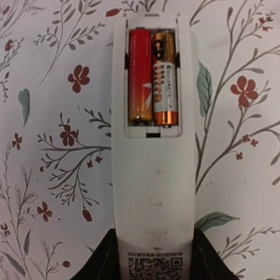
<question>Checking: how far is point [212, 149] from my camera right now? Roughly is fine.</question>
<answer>95 millimeters</answer>
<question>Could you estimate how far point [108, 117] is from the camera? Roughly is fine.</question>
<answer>109 millimeters</answer>
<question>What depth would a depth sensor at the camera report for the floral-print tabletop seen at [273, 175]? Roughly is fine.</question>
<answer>86 millimeters</answer>
